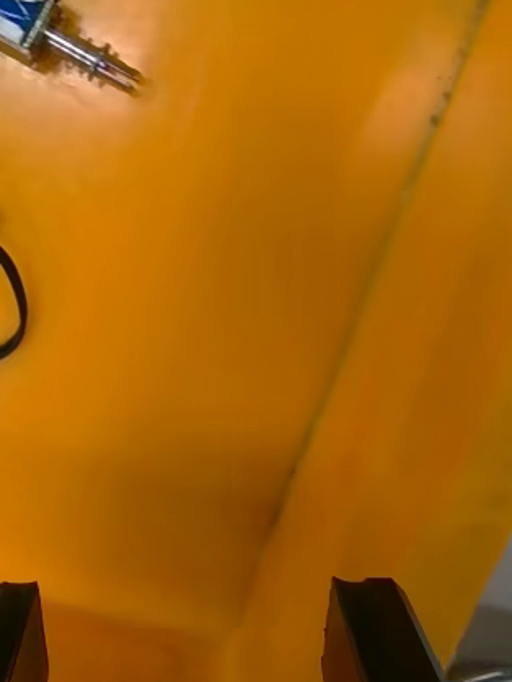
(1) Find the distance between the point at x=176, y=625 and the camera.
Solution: Around 210 mm.
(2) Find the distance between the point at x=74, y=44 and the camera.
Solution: Around 138 mm.
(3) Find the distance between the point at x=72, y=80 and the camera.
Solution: Around 150 mm.
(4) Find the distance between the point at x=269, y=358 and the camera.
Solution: Around 181 mm.
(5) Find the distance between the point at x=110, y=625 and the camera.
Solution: Around 205 mm.
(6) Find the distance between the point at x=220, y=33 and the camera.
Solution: Around 151 mm.
